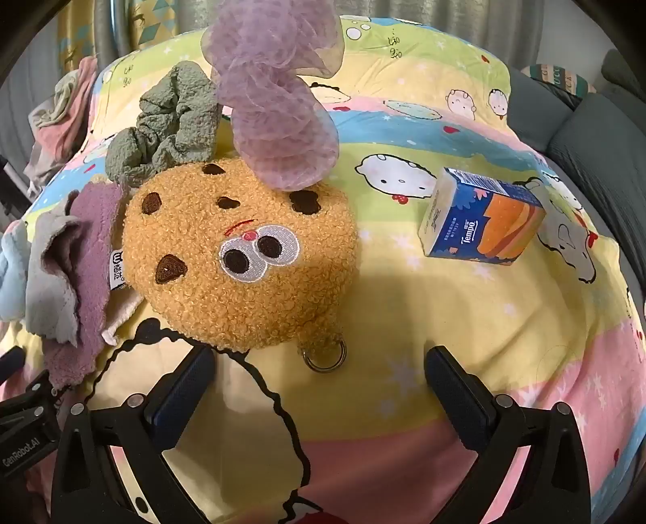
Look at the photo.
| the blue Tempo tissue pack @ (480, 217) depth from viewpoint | 11.0 cm |
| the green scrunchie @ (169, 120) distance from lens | 11.2 cm |
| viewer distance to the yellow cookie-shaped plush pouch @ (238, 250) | 10.0 cm |
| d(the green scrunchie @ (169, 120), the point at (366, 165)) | 16.0 cm |
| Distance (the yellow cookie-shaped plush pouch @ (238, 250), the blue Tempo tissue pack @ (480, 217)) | 12.1 cm |
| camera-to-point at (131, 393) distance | 8.7 cm |
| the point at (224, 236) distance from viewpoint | 10.2 cm |
